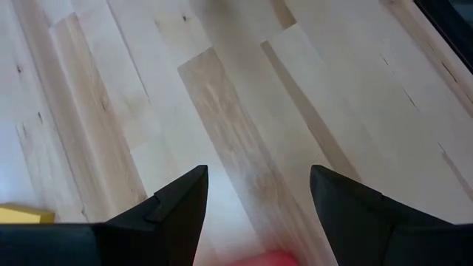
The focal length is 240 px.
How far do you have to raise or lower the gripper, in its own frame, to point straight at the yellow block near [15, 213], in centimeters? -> down by 11.5 cm
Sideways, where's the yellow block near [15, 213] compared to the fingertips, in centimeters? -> left by 25.6 cm
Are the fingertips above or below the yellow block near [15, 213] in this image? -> above
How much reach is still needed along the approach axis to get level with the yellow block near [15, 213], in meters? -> about 0.119 m
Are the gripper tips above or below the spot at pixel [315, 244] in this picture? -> above
